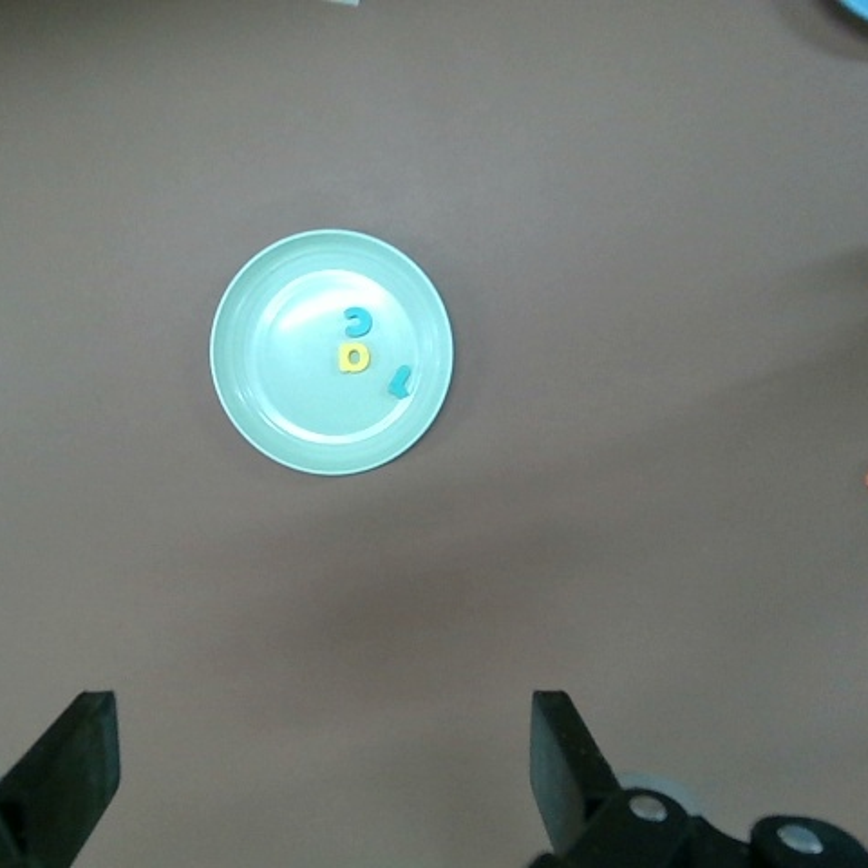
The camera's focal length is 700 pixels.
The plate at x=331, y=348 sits 58.5 centimeters from the camera.
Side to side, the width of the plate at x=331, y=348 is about 19.8 centimeters.
